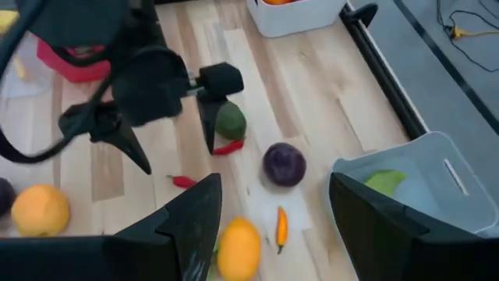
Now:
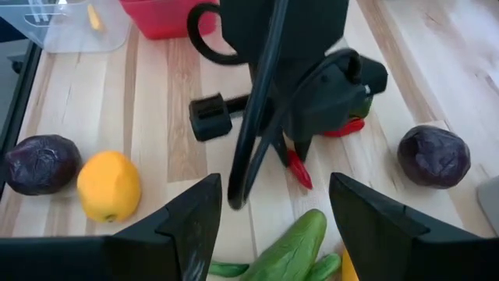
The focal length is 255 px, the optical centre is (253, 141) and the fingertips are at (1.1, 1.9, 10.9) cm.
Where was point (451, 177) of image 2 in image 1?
[294, 177]
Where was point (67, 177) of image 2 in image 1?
[1, 209]
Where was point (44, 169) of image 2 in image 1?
out of view
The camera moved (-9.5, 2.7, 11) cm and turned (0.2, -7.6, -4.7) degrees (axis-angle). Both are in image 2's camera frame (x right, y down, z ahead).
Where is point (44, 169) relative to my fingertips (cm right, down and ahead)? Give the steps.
Match in image 1: out of view, so can't triangulate
Estimated depth ≈ 24.7 cm
Right of the camera ≈ -20.6 cm
Down from the camera ≈ 2.7 cm
From the fingertips = (right, down, depth) − fingertips = (-20.6, 2.7, 24.7) − (1.1, 1.9, 10.9) = (-21.7, 0.8, 13.8) cm
Would the fingertips close on that exact spot? no
